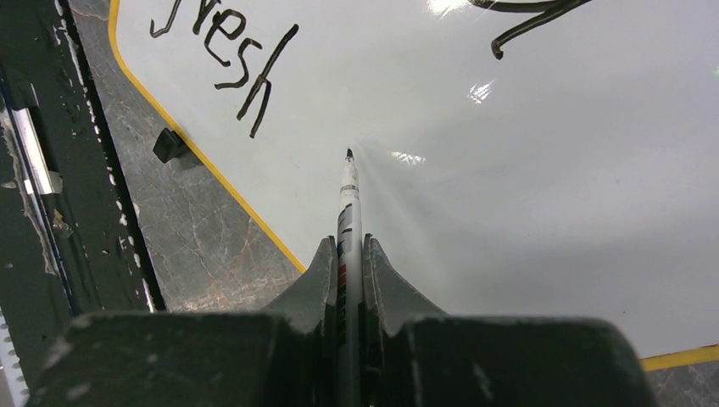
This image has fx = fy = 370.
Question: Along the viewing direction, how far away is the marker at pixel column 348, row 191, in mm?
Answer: 157

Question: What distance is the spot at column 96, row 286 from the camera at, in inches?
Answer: 11.4

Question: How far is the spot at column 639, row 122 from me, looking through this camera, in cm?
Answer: 12.8

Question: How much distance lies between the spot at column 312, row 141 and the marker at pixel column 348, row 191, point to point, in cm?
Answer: 6.2

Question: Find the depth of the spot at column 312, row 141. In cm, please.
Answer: 20.7

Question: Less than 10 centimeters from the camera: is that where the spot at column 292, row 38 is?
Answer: No

